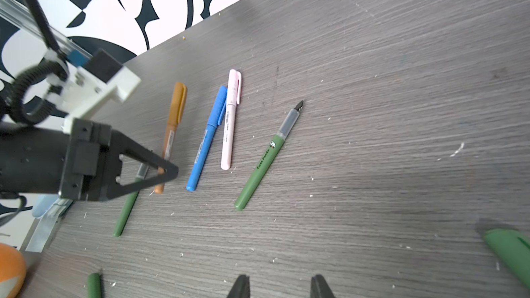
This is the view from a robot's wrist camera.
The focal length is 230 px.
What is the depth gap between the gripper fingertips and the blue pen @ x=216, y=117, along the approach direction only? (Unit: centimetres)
22.7 cm.

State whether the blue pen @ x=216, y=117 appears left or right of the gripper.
Left.

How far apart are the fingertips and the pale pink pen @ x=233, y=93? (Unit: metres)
0.250 m.

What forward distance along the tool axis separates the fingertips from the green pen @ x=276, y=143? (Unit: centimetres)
14.9 cm.

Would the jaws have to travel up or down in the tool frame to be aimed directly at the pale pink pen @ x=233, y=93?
Up.

